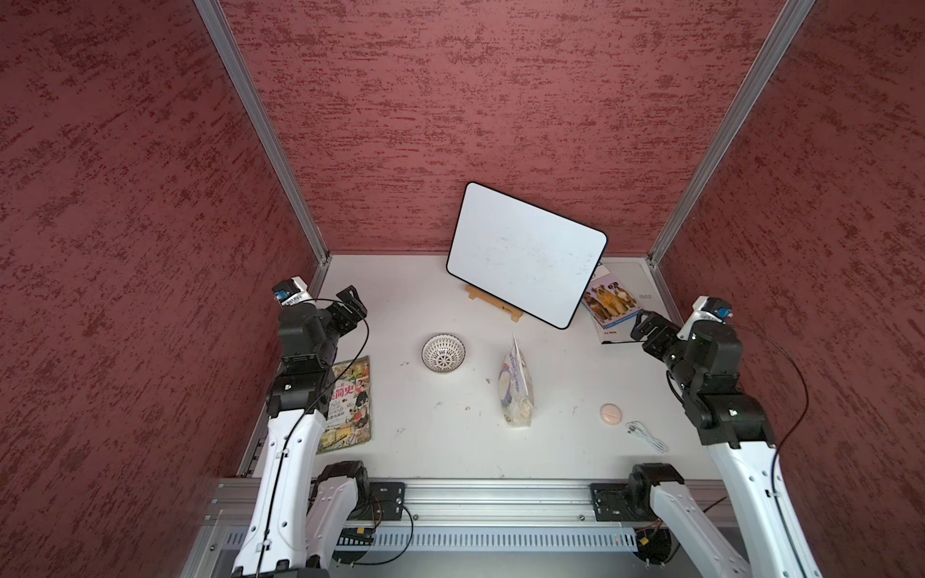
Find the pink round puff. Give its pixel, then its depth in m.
(611, 414), 0.865 m
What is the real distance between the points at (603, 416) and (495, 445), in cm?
27.8
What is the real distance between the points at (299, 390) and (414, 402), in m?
0.438
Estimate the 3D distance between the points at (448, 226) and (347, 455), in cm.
72.6
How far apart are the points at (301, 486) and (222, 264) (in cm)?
56.7
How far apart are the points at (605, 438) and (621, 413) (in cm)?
7.2
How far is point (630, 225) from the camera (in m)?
1.177
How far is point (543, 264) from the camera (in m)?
0.940
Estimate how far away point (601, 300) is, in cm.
107.5
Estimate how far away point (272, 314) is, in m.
0.975
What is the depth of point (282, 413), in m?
0.483
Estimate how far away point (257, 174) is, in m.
0.904
